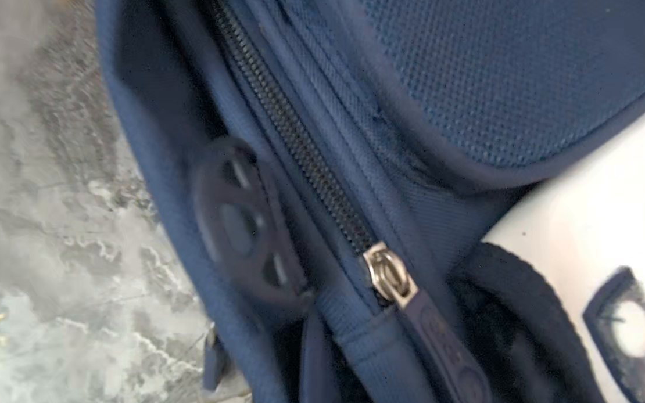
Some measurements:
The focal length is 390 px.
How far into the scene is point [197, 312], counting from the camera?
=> 12.3 cm
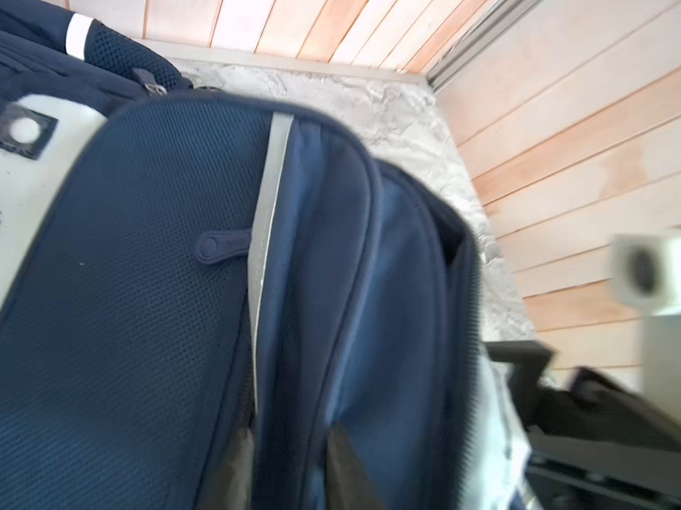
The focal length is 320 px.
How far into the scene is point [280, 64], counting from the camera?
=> 41.8 cm
